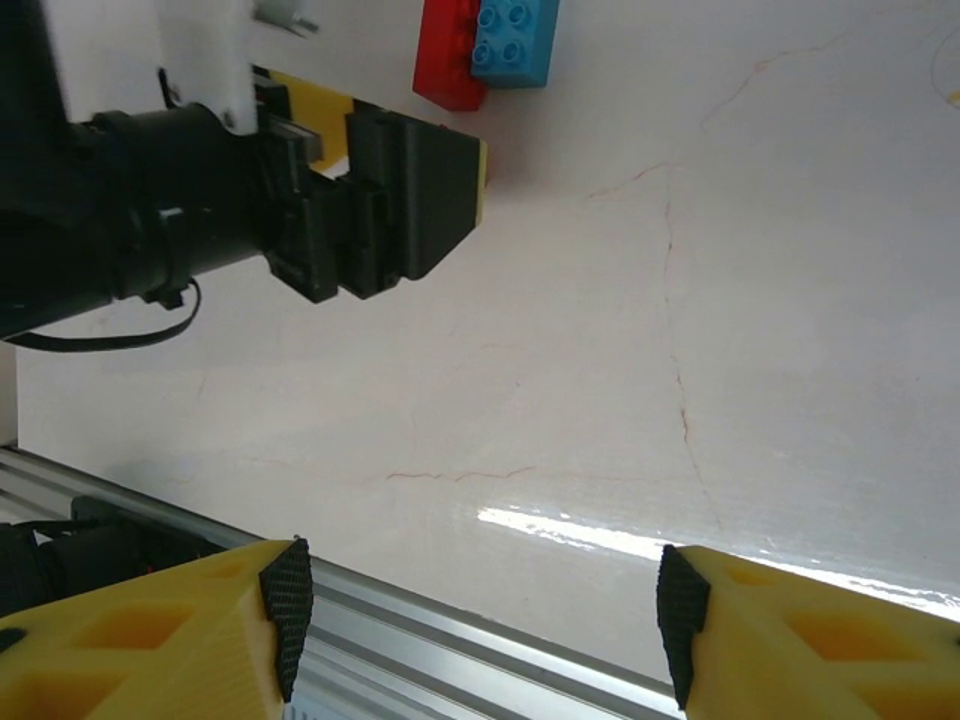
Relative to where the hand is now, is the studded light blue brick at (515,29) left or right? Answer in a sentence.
To grasp the studded light blue brick at (515,29), the jaws have to slide right.
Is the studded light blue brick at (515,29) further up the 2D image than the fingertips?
Yes.
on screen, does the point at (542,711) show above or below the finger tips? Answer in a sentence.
In the image, the point at (542,711) is below the finger tips.
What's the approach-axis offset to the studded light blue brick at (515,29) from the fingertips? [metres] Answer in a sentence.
The approach depth from the fingertips to the studded light blue brick at (515,29) is about 0.235m.
